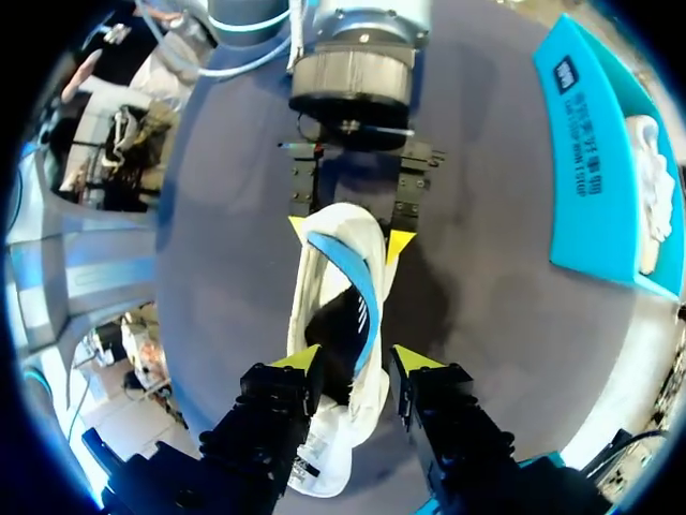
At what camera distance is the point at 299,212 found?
18.2 centimetres

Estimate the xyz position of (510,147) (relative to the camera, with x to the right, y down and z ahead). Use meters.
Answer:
(0.189, -0.144, 0.205)

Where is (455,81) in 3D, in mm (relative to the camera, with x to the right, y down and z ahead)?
(128, -242, 204)

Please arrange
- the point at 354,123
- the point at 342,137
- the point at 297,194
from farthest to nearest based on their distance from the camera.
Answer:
the point at 297,194, the point at 342,137, the point at 354,123

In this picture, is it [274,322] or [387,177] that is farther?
[274,322]

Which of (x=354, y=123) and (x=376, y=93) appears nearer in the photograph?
(x=376, y=93)

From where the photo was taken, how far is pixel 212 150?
26.6 centimetres

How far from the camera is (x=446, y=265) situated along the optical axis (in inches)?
9.22

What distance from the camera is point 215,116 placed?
0.261m

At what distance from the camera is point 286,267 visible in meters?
0.262

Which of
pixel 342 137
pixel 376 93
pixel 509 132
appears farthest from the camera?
pixel 509 132

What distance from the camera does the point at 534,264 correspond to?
0.707 ft

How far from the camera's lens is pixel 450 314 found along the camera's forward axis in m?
0.238

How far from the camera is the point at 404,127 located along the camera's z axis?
13.4 centimetres

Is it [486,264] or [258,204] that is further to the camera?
[258,204]

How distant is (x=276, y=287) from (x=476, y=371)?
11.01 inches

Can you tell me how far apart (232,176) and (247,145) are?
1.92 inches

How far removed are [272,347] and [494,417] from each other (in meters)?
0.352

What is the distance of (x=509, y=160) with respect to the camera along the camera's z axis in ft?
0.681

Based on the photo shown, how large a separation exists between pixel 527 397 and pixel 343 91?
0.419m

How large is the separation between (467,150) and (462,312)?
0.189 metres

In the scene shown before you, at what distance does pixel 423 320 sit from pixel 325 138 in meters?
0.210

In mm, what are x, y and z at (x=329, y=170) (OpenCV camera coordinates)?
(-33, -108, 243)
